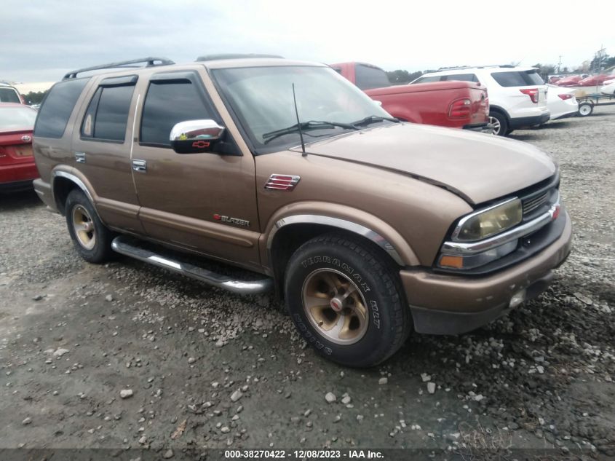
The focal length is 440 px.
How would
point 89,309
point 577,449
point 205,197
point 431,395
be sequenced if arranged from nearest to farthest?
point 577,449 → point 431,395 → point 205,197 → point 89,309

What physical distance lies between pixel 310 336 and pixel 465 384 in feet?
3.10

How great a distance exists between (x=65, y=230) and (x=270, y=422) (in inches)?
188

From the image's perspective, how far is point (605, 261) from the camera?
11.9 feet

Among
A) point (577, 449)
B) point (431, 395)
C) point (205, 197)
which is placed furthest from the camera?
point (205, 197)

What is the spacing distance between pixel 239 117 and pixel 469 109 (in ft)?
16.0

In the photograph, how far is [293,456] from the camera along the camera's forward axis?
7.08ft

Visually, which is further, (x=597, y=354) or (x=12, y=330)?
(x=12, y=330)

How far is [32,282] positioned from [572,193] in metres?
6.26

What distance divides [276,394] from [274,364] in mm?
278

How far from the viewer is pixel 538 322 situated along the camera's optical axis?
2936 millimetres

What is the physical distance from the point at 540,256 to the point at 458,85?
506 centimetres

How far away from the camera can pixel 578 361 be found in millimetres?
2557

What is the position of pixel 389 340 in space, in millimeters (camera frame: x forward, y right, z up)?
(2432, 451, -603)

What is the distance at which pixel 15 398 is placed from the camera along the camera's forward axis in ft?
8.81

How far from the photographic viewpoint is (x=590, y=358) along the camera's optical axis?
2572mm

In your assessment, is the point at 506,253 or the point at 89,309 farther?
the point at 89,309

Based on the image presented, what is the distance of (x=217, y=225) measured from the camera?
3131 millimetres

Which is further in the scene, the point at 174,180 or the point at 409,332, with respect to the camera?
the point at 174,180

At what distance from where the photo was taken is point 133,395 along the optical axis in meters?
2.65

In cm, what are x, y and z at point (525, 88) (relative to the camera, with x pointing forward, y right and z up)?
(1010, 498, 324)

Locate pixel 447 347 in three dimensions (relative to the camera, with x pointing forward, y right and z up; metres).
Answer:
(2.82, 0.89, -0.74)

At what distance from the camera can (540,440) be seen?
2086 mm
